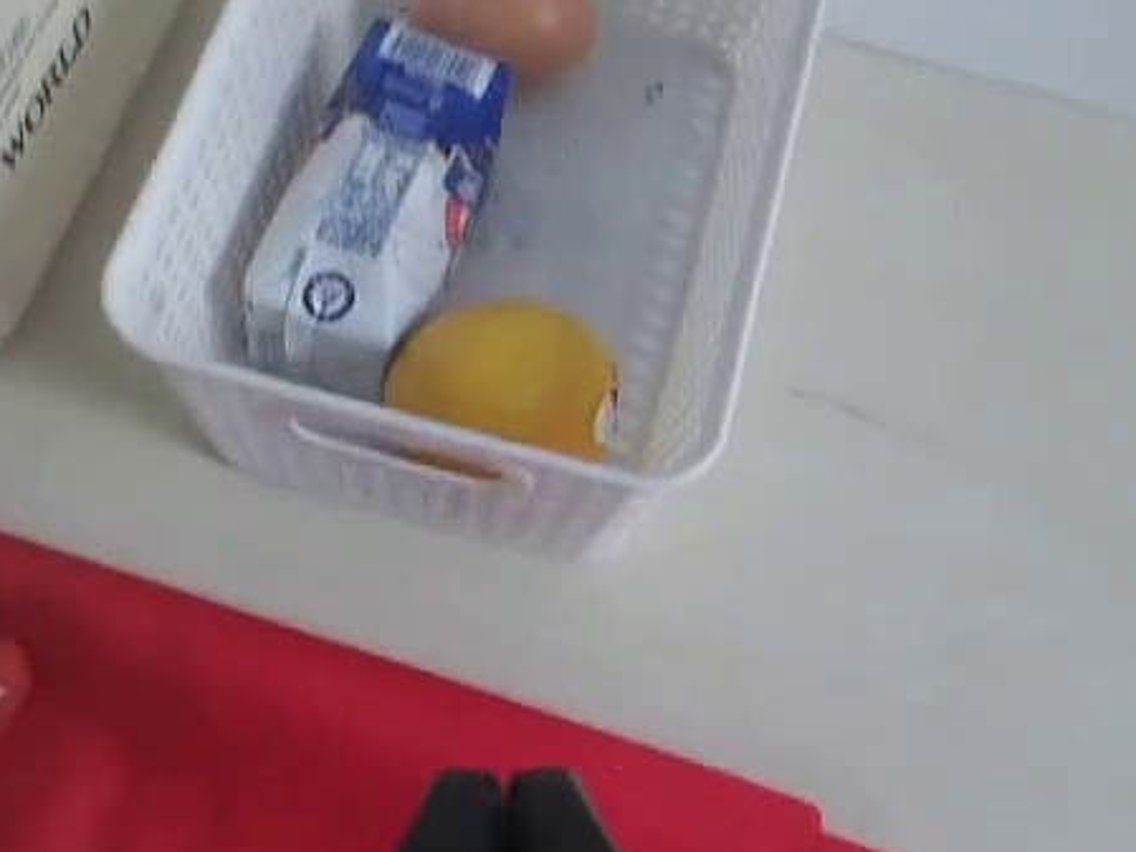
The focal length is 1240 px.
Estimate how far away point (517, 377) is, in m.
0.32
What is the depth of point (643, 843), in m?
0.33
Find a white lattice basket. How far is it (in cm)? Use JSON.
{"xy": [454, 476], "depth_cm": 31.4}
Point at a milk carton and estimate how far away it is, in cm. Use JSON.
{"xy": [370, 198], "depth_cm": 33.9}
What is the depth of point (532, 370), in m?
0.32
